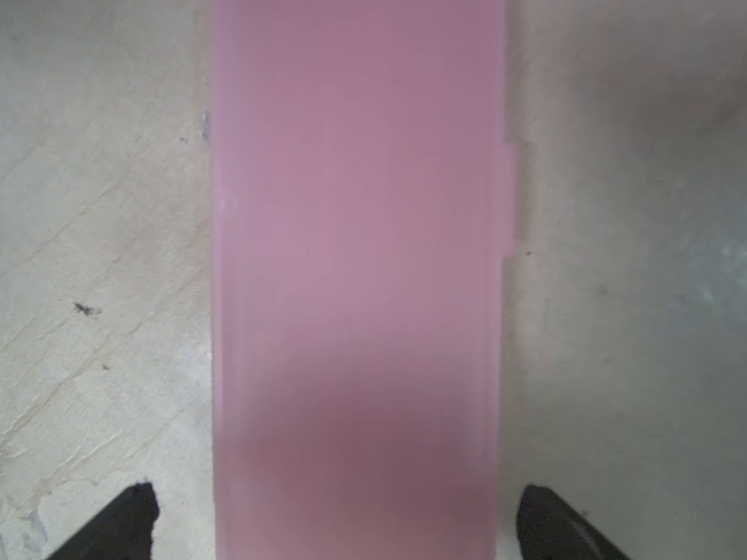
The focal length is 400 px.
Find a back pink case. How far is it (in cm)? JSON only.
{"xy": [364, 153], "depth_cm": 11.6}
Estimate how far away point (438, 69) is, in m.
0.11
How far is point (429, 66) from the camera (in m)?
0.11
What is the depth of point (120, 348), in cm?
13.4
